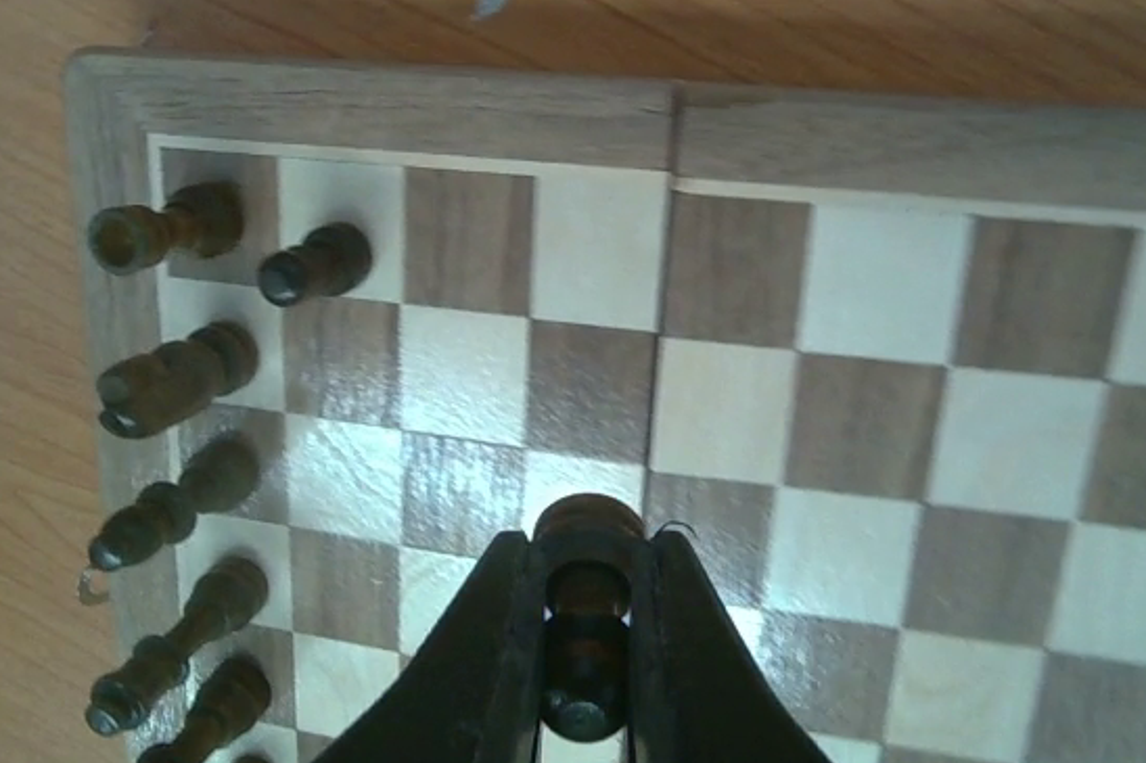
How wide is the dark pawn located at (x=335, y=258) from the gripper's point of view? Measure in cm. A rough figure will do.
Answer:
1cm
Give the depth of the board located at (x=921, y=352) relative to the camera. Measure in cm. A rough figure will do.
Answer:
16cm
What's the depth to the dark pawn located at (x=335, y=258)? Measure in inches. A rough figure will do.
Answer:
7in
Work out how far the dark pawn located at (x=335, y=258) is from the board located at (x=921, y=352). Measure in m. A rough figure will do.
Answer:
0.12m
